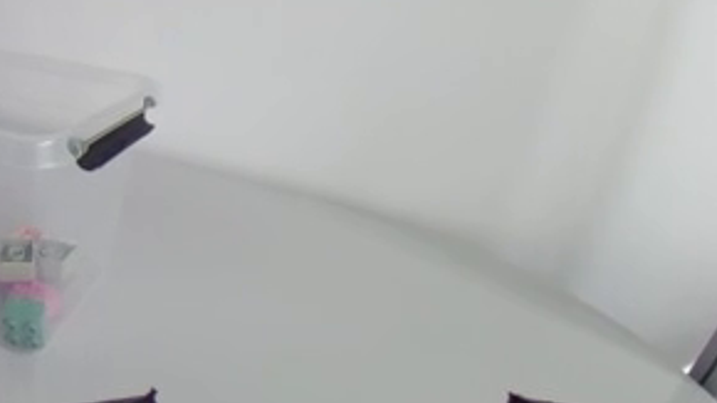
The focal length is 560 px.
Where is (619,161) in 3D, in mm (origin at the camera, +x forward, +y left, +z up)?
(739, -369, 63)

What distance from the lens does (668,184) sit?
0.746 meters

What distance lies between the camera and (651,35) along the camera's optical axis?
0.670m

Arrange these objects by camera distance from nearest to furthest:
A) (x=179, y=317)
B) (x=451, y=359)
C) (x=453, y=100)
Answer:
(x=179, y=317) → (x=451, y=359) → (x=453, y=100)

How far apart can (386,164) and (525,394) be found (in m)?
0.372

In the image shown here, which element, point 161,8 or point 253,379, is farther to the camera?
point 161,8

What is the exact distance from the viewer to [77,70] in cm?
42.4

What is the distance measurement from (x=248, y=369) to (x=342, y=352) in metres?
0.090

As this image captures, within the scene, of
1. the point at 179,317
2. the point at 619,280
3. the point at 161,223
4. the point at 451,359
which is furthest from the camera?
the point at 619,280

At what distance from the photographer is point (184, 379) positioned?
38.4 centimetres

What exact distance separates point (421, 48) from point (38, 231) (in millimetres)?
523

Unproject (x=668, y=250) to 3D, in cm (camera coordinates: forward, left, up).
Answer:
(78.6, -48.7, -6.6)

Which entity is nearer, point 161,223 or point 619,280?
point 161,223

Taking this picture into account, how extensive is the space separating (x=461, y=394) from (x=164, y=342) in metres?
0.254

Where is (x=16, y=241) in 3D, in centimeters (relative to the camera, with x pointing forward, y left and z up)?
(30.2, 21.1, -1.9)

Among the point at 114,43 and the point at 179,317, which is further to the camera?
the point at 114,43

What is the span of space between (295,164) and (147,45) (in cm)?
26.1

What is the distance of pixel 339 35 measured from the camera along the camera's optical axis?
2.273 ft

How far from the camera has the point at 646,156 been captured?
734 mm

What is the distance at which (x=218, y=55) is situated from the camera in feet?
2.312

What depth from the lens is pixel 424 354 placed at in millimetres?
502

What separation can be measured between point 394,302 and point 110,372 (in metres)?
0.299

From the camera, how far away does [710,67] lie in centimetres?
67.8
